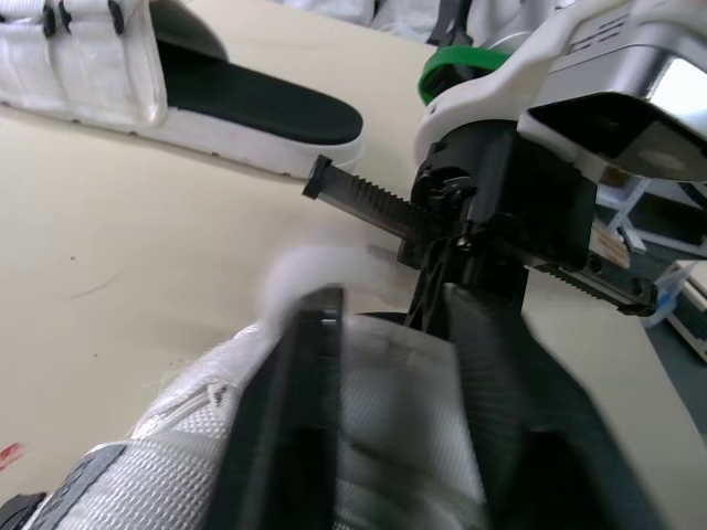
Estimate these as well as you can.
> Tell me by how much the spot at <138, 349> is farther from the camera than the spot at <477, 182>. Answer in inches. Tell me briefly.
The spot at <138, 349> is farther by 1.2 inches.
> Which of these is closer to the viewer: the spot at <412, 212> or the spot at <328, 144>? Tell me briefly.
The spot at <412, 212> is closer to the camera.
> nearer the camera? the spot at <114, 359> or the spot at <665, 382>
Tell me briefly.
It looks like the spot at <114, 359> is nearer.
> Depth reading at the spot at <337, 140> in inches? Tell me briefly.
The depth is 10.0 inches.
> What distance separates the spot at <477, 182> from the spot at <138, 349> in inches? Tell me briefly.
The distance is about 5.2 inches.
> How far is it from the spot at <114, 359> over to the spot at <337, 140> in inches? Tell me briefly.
approx 6.5 inches
